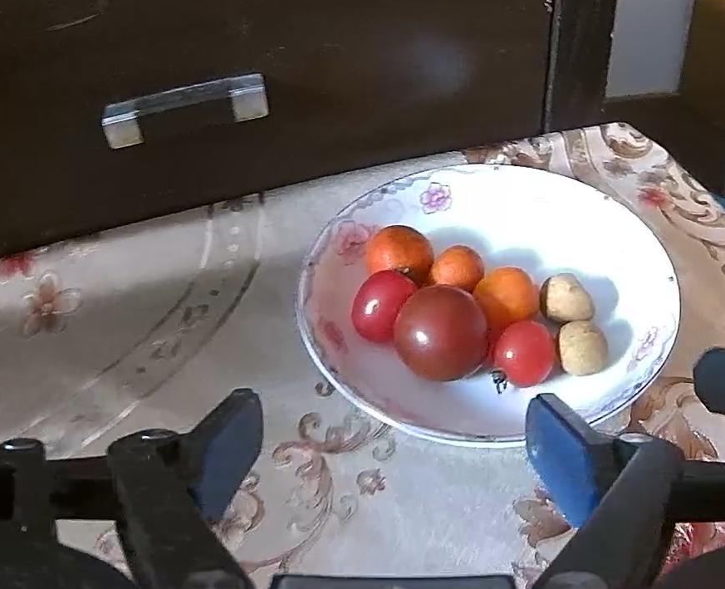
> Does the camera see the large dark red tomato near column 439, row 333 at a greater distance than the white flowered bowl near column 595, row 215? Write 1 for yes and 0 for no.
0
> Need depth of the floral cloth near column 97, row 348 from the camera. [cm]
32 centimeters
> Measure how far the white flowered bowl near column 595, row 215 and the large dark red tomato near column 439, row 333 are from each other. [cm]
13 centimeters
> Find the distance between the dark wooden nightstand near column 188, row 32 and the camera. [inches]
12 inches
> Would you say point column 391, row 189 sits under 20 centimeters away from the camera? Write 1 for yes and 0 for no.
0
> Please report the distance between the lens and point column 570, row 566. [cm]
6 centimeters
